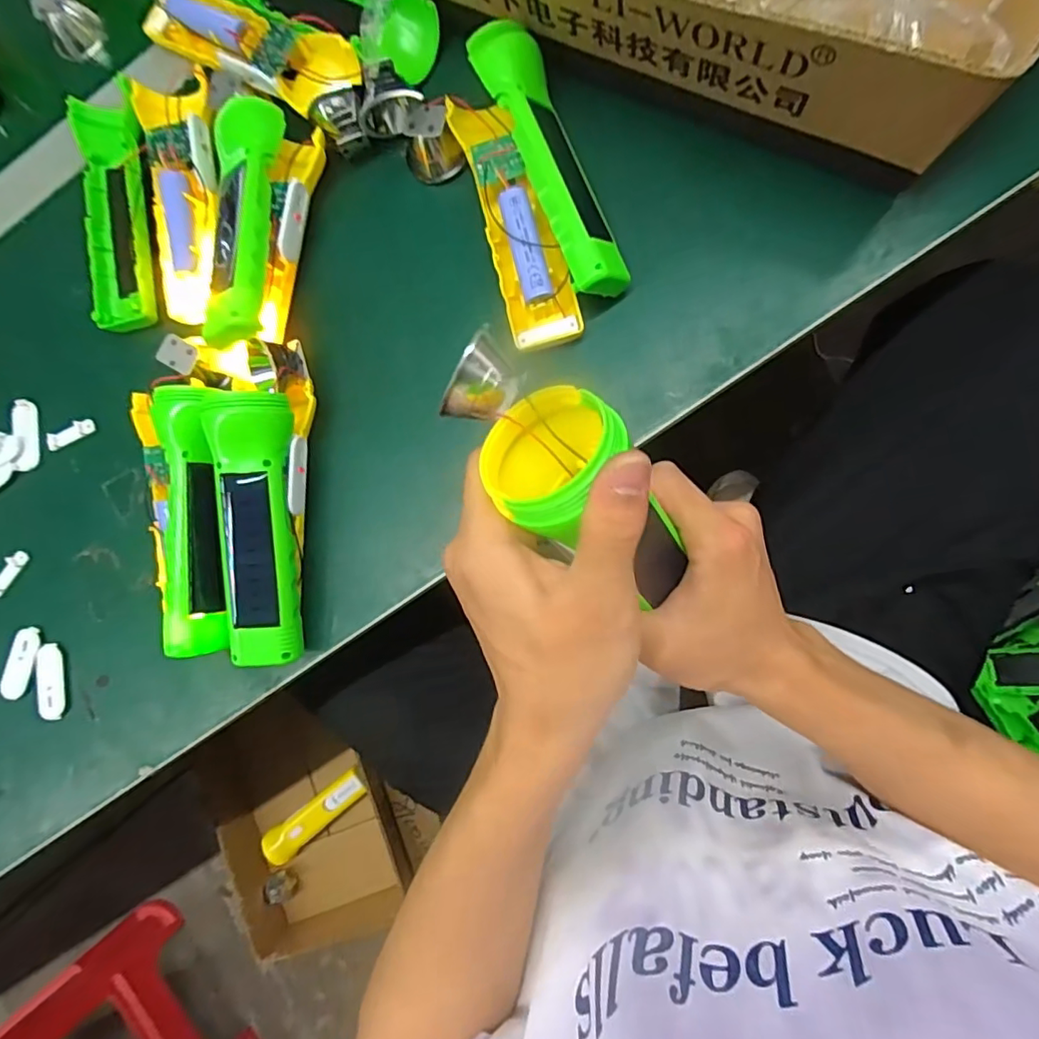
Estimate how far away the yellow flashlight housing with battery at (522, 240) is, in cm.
34.1
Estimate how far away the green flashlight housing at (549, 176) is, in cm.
33.3
